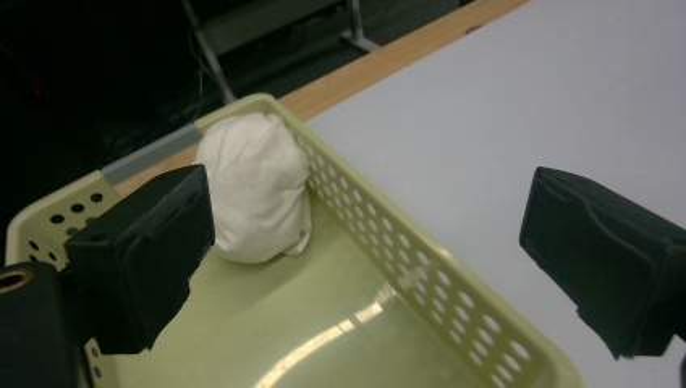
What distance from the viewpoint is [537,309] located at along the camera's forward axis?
0.225 metres

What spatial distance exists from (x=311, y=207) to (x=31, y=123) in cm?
134.7

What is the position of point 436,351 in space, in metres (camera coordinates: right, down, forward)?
(0.058, 0.098, 0.218)

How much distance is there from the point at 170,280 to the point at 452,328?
0.559ft

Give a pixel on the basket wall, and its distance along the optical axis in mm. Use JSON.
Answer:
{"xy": [429, 283], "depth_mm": 198}

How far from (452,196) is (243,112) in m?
0.192

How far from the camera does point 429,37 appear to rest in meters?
0.519

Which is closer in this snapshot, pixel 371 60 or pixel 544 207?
pixel 544 207

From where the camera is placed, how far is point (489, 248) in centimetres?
26.0

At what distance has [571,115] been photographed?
0.332 m

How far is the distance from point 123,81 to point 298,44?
3.217ft

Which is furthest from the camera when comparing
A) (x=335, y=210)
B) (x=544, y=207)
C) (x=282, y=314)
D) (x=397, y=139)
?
(x=397, y=139)

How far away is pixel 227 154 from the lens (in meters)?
0.251

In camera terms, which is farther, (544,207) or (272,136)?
(272,136)

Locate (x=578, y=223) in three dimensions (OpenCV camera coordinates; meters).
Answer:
(0.050, 0.006, 0.074)

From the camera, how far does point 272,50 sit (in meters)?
2.019

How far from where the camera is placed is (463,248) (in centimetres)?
26.3

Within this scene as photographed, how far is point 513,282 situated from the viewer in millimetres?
240
